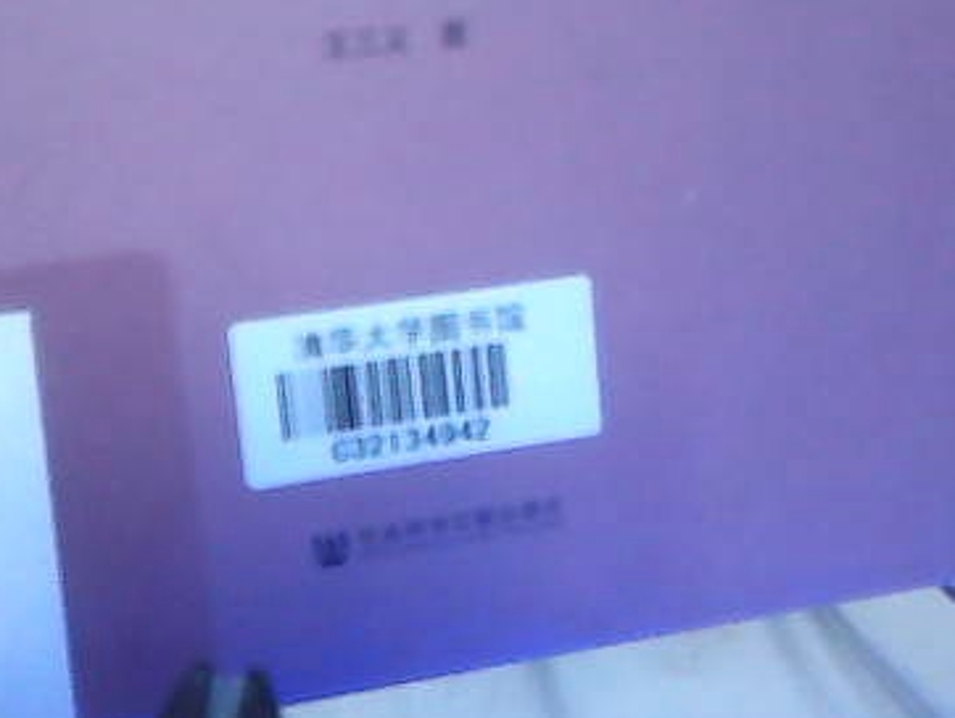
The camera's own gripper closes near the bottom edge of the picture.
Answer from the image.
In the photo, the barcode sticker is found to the right of the gripper.
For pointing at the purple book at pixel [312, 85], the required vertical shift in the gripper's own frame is up.
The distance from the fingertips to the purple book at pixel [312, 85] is 5.7 cm.
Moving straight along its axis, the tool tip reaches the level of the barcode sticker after 3.5 cm.
